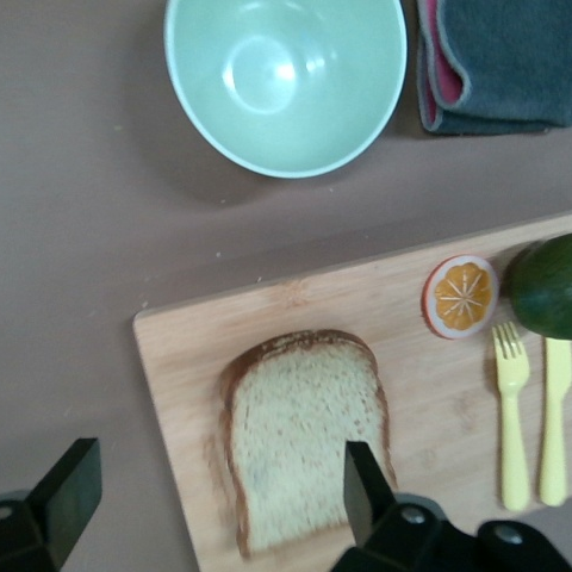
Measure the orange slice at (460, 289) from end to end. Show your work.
Real span ≈ 5.8 cm
Edge pixels: (460, 255), (460, 337)
Apparent span = 337 − 255 = 82 px
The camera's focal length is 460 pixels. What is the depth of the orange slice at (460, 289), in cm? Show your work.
Depth = focal length × real span ÷ apparent span = 460 × 5.8 ÷ 82 = 32.5 cm
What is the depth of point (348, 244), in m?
0.308
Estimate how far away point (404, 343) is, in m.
0.316
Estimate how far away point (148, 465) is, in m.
0.307
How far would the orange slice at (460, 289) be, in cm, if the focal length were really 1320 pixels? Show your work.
Depth = focal length × real span ÷ apparent span = 1320 × 5.8 ÷ 82 = 93.4 cm
